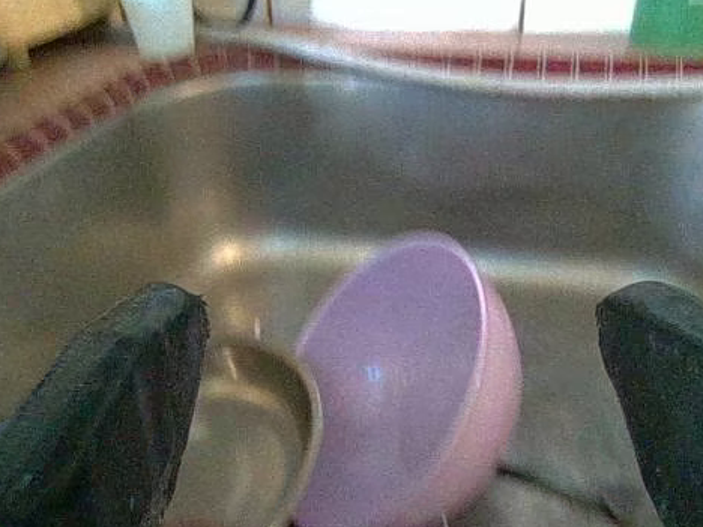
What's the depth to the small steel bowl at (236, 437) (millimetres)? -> about 300 mm
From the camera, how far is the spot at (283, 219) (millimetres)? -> about 439 mm
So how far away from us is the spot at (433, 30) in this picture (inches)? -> about 17.4 in
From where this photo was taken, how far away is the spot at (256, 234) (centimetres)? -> about 43.9 cm
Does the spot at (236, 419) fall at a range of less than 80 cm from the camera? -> yes
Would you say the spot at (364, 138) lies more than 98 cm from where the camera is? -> no
